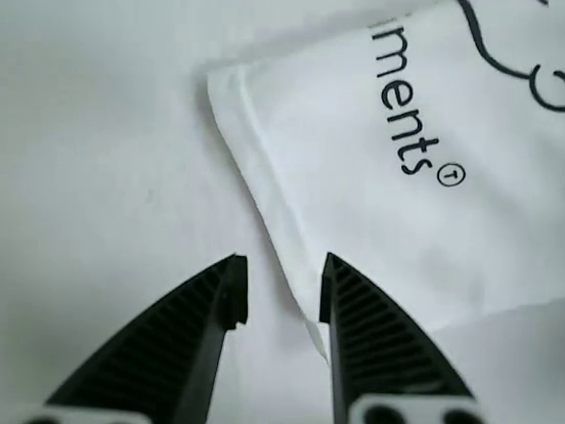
Say the depth of point (200, 312). Round it. -> approximately 11 centimeters
Let me know the depth of point (176, 221). Round it. -> approximately 23 centimeters
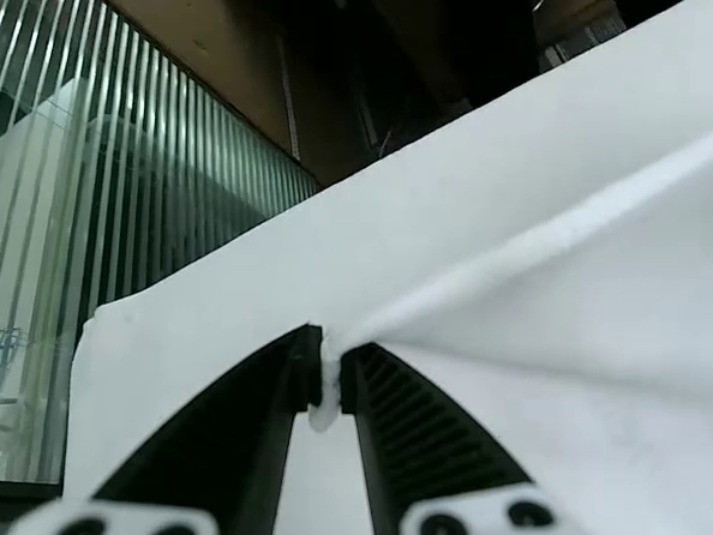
Say the depth of point (226, 331). Round it. -> approximately 52 centimeters
Let me know the depth of point (367, 239). Round it. -> approximately 47 centimeters
